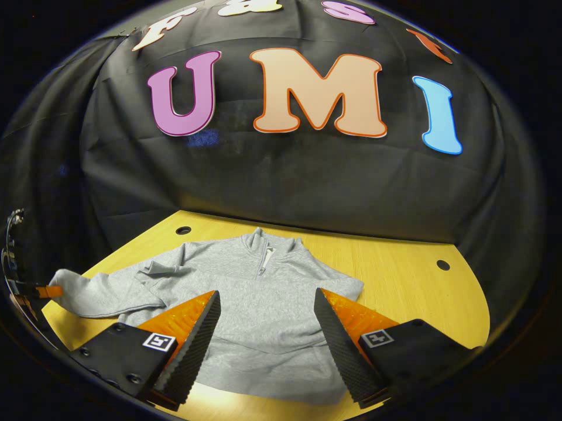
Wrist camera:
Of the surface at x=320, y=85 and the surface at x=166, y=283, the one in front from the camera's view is the surface at x=166, y=283.
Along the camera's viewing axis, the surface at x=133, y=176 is 51.9 cm out.
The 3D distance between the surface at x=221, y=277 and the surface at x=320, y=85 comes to 60.5 cm.
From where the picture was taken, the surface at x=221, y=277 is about 38.0 cm away.
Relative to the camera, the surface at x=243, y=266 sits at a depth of 43.0 cm.
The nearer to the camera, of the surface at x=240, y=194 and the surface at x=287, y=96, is the surface at x=287, y=96.
